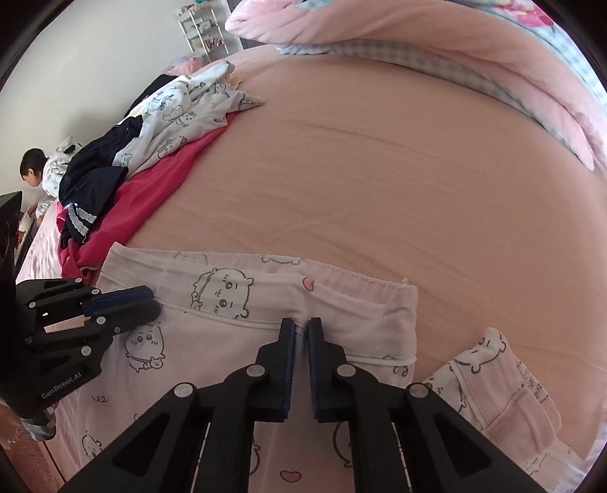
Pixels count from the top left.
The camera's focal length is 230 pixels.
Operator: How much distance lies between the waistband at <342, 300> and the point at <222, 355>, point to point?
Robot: roughly 7 cm
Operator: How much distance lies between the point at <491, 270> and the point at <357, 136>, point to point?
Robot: roughly 17 cm
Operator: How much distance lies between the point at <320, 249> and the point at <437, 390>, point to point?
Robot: roughly 11 cm
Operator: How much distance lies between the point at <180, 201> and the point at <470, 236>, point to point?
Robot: roughly 25 cm
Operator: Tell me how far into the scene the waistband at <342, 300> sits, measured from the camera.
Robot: roughly 12 cm
